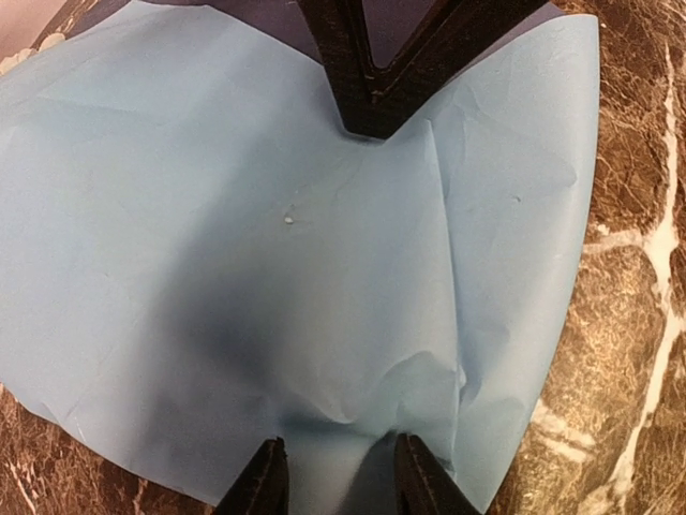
> The paper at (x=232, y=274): lateral and vertical shift needed to align the TCP (cm)? Just the number. Use signs: + is right and down.
[-3.6, -3.4]
> How far in front of the end effector tip, along its axis, is the paper (cm)? Just the number.
4.4
